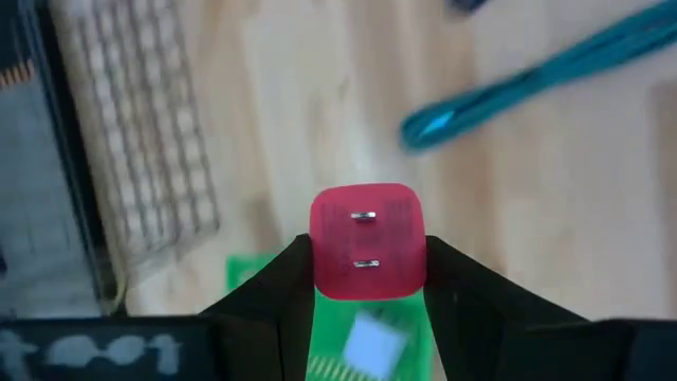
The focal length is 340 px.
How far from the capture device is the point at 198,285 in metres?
0.341

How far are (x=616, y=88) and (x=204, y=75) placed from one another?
0.997ft

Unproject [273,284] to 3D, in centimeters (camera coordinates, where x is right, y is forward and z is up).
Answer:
(-1.4, 7.3, -1.9)

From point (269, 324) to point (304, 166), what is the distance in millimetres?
227

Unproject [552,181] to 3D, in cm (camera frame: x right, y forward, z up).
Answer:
(13.5, 21.7, 0.8)

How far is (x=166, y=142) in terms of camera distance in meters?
0.329

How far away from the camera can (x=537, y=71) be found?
0.202 m

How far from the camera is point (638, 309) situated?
0.689 ft

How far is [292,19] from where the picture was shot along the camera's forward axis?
265 mm

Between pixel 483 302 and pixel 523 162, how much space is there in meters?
0.186

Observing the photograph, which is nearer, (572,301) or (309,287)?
(309,287)

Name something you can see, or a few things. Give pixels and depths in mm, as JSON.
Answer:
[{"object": "green-edged pack", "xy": [369, 339], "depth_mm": 245}]

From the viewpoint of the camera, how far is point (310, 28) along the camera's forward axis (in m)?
0.261

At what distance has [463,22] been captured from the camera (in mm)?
222

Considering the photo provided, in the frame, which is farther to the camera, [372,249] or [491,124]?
[491,124]

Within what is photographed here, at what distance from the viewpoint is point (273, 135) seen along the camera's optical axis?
28.6 centimetres

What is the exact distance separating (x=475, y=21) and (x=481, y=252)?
0.504 ft

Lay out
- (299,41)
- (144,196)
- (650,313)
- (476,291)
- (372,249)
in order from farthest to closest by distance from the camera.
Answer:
(144,196) > (299,41) > (650,313) > (372,249) > (476,291)
